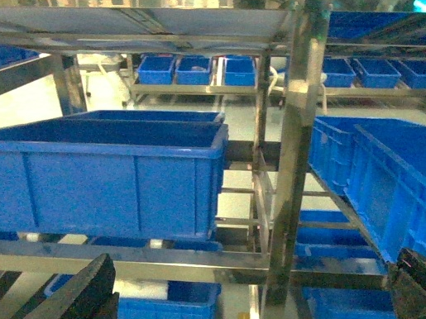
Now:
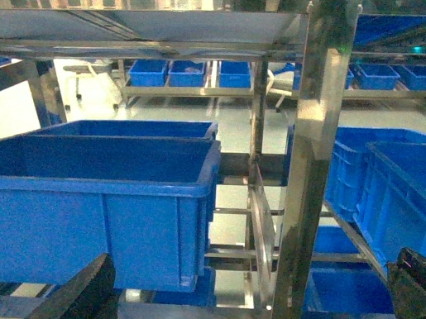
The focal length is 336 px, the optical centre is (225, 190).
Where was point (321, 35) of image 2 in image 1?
[307, 27]
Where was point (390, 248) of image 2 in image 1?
[371, 209]
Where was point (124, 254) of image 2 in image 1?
[150, 208]
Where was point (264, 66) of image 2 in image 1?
[266, 60]
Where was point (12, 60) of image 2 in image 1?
[41, 55]
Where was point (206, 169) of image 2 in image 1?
[217, 140]
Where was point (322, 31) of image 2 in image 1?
[308, 25]
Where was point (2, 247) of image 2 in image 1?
[51, 202]
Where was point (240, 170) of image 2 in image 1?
[245, 157]
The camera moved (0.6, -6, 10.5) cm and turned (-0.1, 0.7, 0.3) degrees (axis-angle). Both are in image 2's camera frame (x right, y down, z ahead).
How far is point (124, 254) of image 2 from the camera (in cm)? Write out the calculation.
Match in image 1: (150, 208)
Lens distortion: small
Without the rotation = (150, 208) rotated by (0.1, -0.7, -0.3) degrees = (146, 208)
Parallax in y = 208 - 254 = -46 px
Pixels from centre = 208 - 190 = 18 px
Depth = (focal length · move down - pixels from centre · move ahead) / parallax = (336 · (-6) - 18 · 10.5) / (-46) = (-2016 - 189) / (-46) = -2205 / (-46) = 47.9 cm
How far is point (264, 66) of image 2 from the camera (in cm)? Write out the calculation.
Match in image 1: (266, 60)
Lens distortion: small
Without the rotation = (266, 60) rotated by (0.1, -0.7, -0.3) degrees = (261, 59)
Parallax in y = 59 - 66 = -7 px, too small to triangulate
Depth by eye ≈ 98.3 cm
